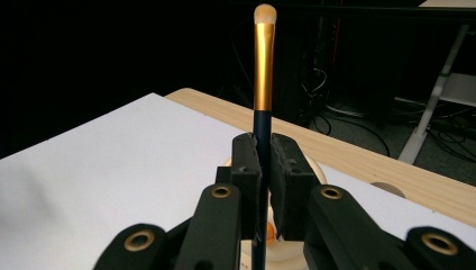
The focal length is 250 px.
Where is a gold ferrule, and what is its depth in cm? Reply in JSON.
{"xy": [263, 28], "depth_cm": 8.1}
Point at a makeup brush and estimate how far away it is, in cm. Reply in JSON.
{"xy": [265, 11], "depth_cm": 8.0}
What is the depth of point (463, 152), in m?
1.297
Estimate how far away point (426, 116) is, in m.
1.304
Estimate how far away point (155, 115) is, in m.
0.532
